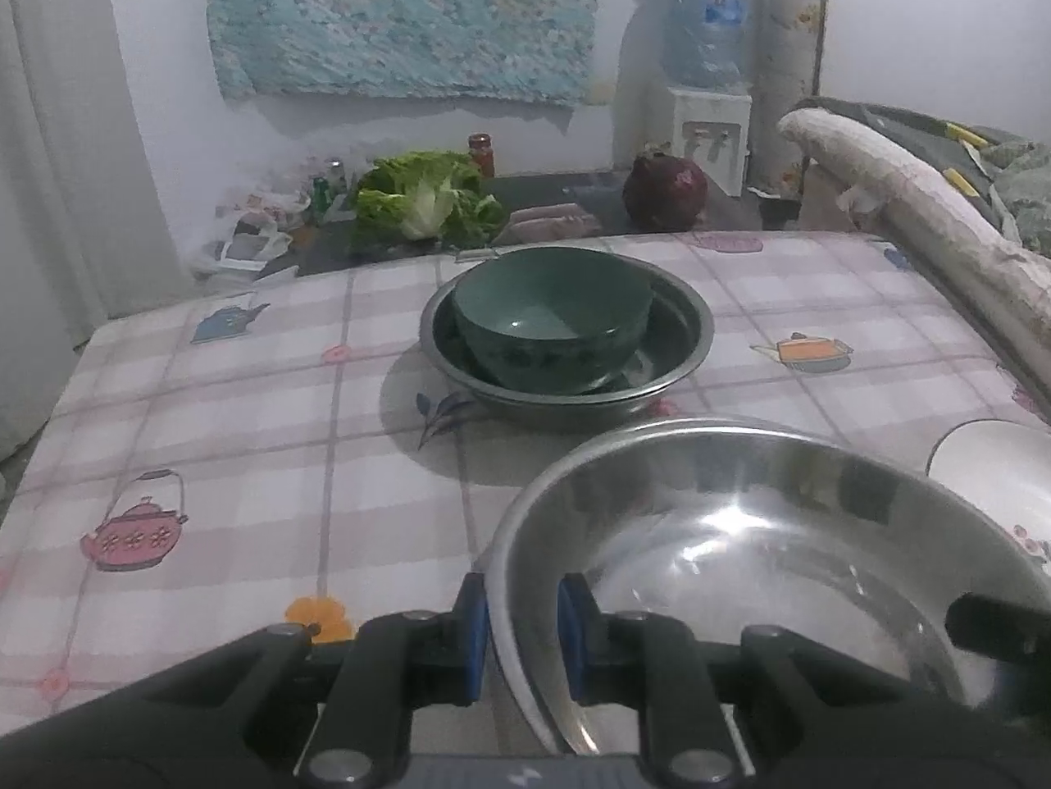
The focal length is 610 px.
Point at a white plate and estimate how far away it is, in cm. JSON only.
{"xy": [1033, 482], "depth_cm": 28.6}
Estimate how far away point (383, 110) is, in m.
1.781
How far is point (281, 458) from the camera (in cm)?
34.2
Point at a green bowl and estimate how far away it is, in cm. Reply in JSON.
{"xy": [550, 320], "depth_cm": 39.0}
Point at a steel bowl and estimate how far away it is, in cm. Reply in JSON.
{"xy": [719, 523], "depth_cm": 20.8}
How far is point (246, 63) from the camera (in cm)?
159.1
